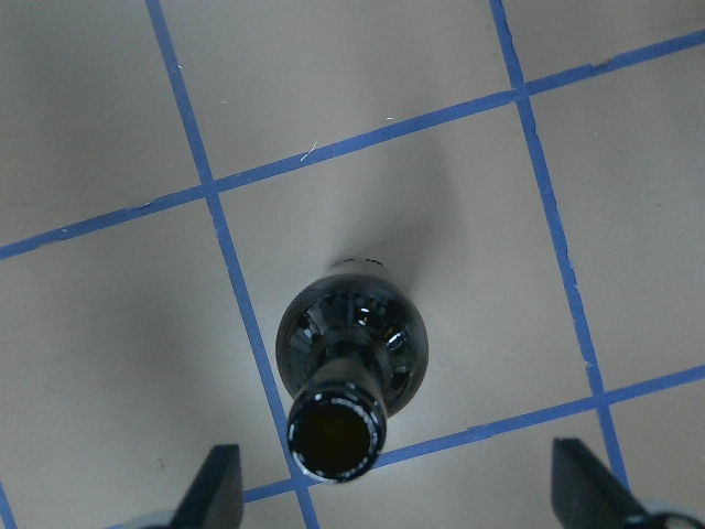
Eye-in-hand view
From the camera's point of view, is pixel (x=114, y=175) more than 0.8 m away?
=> No
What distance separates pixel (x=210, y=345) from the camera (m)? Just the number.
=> 0.394
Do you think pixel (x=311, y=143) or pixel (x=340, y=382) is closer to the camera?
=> pixel (x=340, y=382)
